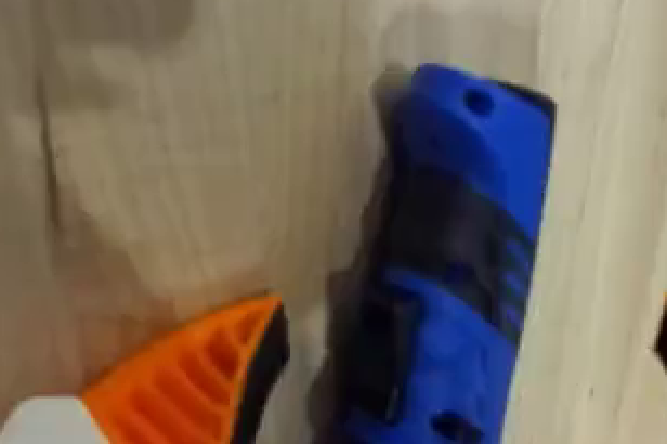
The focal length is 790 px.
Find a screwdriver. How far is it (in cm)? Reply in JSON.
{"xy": [438, 328], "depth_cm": 19.1}
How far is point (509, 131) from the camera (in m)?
0.189
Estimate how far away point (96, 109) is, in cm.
15.6
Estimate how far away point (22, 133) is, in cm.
14.8
